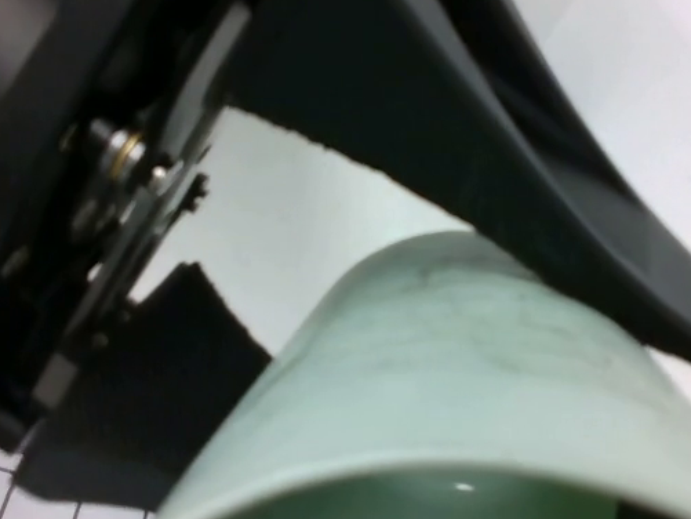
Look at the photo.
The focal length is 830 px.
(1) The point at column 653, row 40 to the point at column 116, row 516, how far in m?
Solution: 0.613 m.
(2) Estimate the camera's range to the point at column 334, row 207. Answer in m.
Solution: 0.755 m.
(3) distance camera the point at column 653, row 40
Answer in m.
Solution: 0.771 m.
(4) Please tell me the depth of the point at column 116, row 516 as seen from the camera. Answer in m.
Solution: 0.485 m.
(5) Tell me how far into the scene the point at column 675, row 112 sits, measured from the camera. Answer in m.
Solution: 0.773 m.
